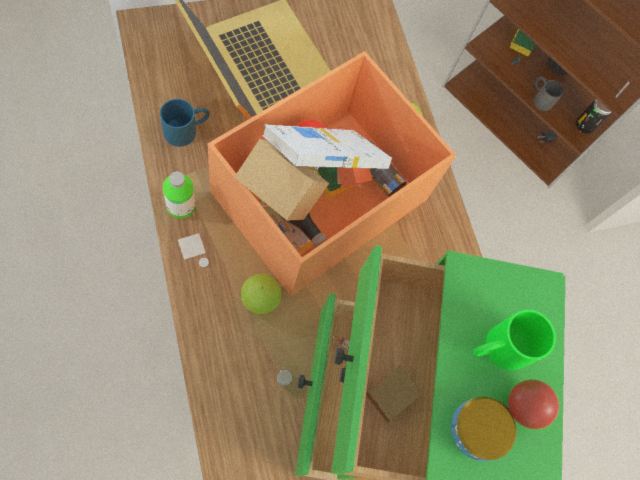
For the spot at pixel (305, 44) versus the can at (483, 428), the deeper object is the spot at pixel (305, 44).
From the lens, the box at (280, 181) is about 124 cm away.
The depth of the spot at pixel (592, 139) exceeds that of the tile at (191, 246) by 85 cm.
